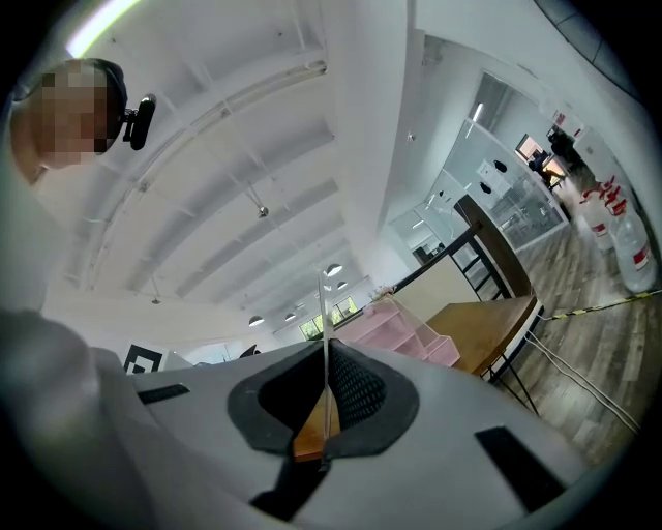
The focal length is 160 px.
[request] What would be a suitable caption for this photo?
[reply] A wide-angle view from a gripper looks across a bright indoor workspace with a white beamed ceiling.
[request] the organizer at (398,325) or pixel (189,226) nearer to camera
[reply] organizer at (398,325)
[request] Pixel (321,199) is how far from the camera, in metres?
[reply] 3.53
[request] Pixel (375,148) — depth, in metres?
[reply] 1.68
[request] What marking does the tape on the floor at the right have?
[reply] The floor tape has alternating black and yellow markings.
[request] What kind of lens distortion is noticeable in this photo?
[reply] Fisheye distortion with dark corners
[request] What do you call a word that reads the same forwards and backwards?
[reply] A word that reads the same in both directions is called a palindrome.
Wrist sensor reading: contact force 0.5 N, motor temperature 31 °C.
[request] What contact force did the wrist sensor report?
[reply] 0.5 N
